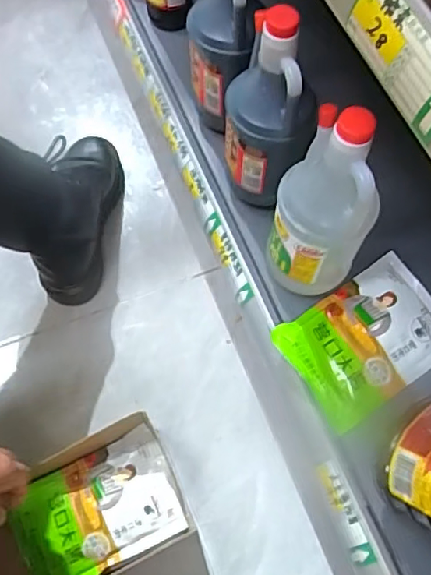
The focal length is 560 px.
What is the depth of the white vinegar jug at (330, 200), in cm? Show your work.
Opposite edges: (371, 111), (283, 287)
True size ≈ 17.5 cm
Size in the image = √((371 − 283)² + (287 − 111)²) = 197 px
Depth = focal length × true size ÷ size in the image = 560 × 17.5 ÷ 197 = 49.7 cm
